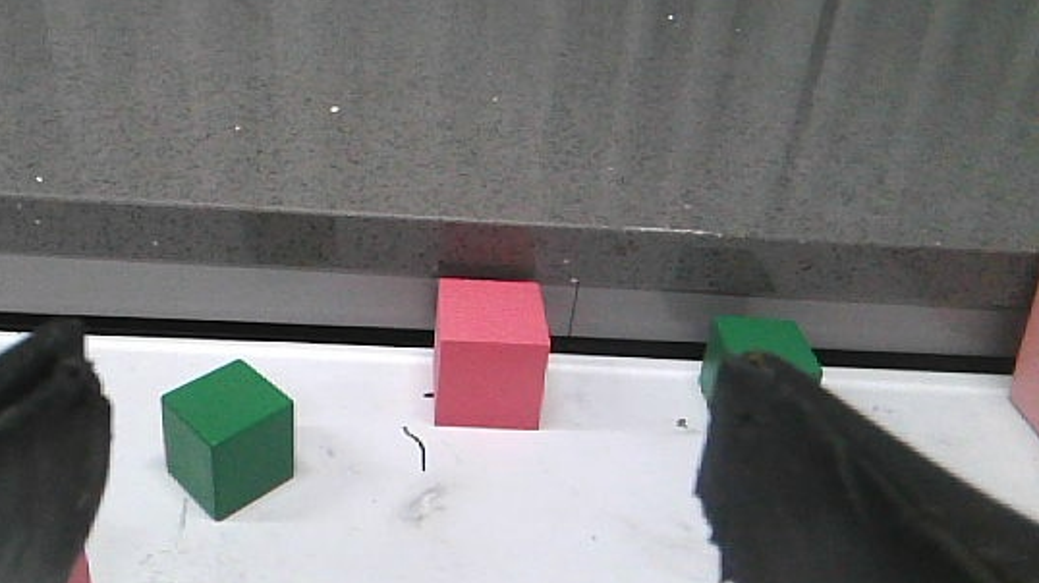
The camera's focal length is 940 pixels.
Q1. How much is the width of the pink cube near (491,336) in mm? Leave out the unit.
A1. 60

Q2. How wide should I open the fingers to get around the green cube near (228,423) in mm? Leave out the unit.
A2. 73

Q3. What's the range from the camera to the green cube near (228,423) in mm? Leave out the unit.
A3. 454

